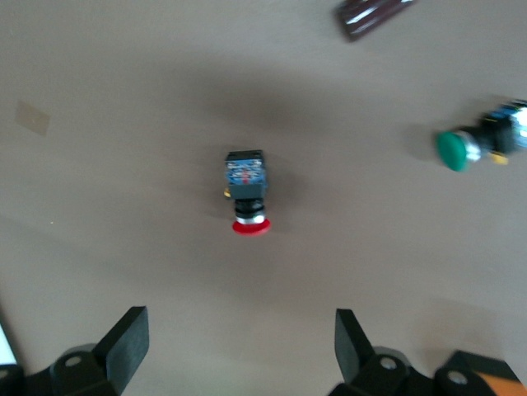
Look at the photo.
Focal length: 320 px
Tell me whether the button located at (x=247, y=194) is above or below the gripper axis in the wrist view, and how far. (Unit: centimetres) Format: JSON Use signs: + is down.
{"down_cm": -4.9}
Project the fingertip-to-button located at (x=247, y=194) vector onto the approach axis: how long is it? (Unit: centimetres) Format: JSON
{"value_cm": 13.9}
